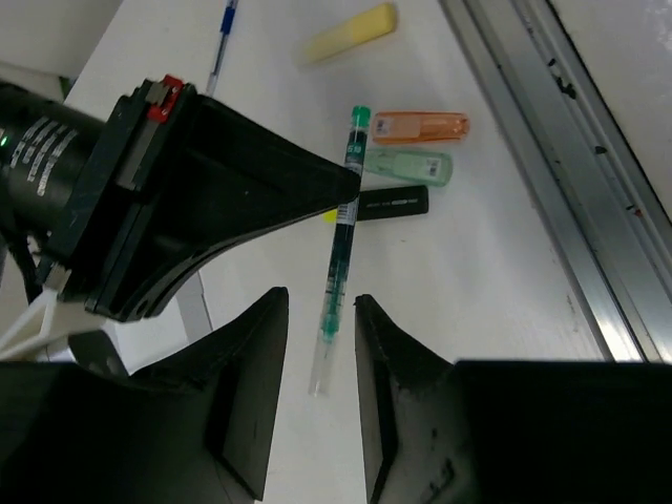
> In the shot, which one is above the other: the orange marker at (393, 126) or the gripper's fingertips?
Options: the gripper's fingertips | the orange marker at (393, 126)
the orange marker at (393, 126)
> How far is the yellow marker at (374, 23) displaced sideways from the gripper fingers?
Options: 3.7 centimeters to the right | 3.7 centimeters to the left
3.7 centimeters to the right
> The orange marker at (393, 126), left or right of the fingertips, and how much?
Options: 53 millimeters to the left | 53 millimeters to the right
53 millimeters to the right
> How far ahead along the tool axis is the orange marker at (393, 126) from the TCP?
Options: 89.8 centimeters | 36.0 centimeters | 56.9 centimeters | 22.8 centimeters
22.8 centimeters
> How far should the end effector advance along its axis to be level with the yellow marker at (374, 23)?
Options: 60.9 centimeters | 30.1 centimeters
30.1 centimeters
